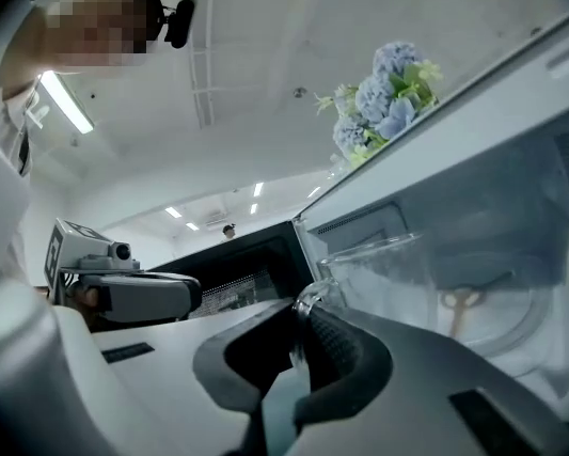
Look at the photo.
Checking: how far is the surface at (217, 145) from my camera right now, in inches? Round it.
100 inches
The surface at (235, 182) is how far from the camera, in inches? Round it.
106 inches
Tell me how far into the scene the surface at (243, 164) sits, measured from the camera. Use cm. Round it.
270 centimetres
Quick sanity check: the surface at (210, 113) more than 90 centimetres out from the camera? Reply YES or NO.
YES
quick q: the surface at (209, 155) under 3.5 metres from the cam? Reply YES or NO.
YES
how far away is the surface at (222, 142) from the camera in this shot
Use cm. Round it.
256 centimetres
